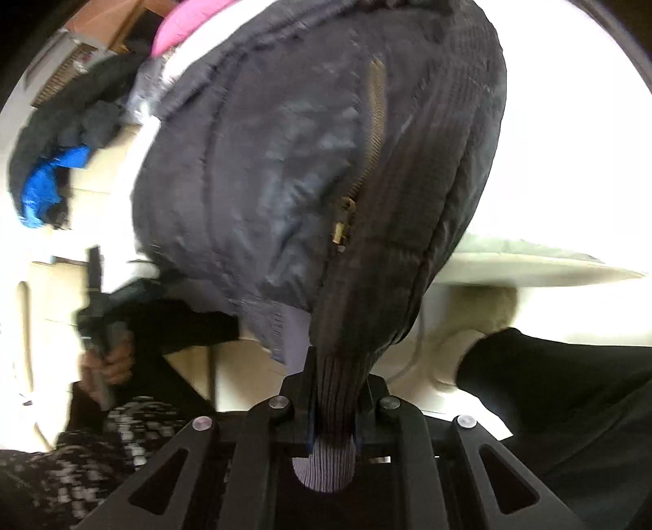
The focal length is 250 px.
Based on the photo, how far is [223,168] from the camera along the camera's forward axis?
181 millimetres

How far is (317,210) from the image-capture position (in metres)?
0.145

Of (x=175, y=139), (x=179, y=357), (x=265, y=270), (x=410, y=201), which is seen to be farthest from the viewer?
(x=179, y=357)

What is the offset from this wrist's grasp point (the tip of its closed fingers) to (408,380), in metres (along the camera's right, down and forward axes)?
(0.167, 0.166, 0.368)

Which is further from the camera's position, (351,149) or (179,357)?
(179,357)

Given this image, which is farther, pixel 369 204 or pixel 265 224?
pixel 265 224

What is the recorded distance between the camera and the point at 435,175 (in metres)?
0.078

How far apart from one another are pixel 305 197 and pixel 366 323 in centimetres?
9.6

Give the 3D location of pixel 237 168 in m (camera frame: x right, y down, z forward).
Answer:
(-0.073, -0.093, 0.173)

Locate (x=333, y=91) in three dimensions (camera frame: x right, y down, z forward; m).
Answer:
(0.002, -0.120, 0.120)

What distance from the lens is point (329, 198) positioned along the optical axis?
139 millimetres

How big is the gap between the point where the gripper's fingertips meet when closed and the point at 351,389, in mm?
50

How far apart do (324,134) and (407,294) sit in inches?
4.22

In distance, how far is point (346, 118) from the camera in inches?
4.73

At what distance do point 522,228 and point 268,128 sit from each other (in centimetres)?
19.2

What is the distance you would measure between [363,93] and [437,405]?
55.6 cm

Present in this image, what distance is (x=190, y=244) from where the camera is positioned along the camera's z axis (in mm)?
243

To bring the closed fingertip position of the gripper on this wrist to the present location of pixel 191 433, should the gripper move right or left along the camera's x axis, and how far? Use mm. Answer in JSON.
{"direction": "left", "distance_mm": 40}

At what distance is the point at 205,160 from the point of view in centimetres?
19.1

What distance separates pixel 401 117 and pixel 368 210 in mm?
63

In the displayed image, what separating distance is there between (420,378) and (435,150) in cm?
49.9

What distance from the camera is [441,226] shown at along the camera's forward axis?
0.269 feet

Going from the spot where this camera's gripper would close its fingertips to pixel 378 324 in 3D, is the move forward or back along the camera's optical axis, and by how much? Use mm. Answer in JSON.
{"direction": "back", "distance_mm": 46}

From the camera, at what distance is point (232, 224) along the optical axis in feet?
0.630

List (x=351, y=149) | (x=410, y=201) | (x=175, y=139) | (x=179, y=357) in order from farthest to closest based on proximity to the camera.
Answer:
(x=179, y=357), (x=175, y=139), (x=351, y=149), (x=410, y=201)

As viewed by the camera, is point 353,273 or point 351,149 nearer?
point 353,273

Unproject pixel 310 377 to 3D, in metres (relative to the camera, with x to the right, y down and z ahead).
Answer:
(-0.007, 0.033, 0.086)
